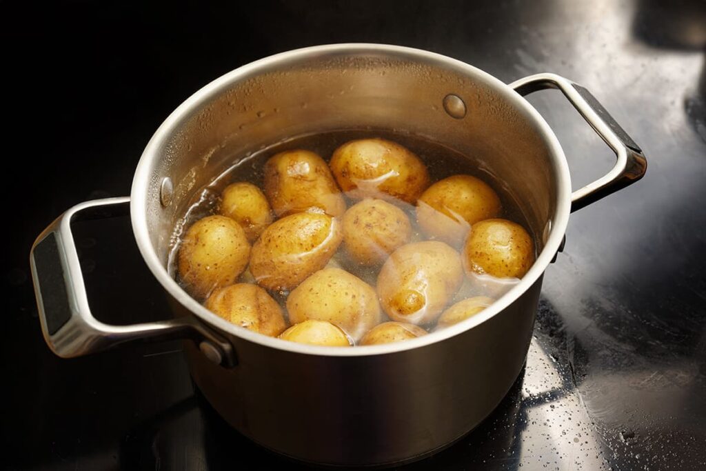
Depth of the potato at (379, 170) from the viewer? Round it.
=> 62 cm.
So how far away from us is the spot at pixel (398, 25) in this picture? Round it.
=> 76 cm.
Of the spot at pixel (607, 18) and the spot at pixel (494, 165), which one is farther from the camera?
=> The spot at pixel (607, 18).
I need the actual distance from the potato at (379, 170) to the spot at pixel (607, 18), not the on-screen one. Round it.
=> 26 cm.
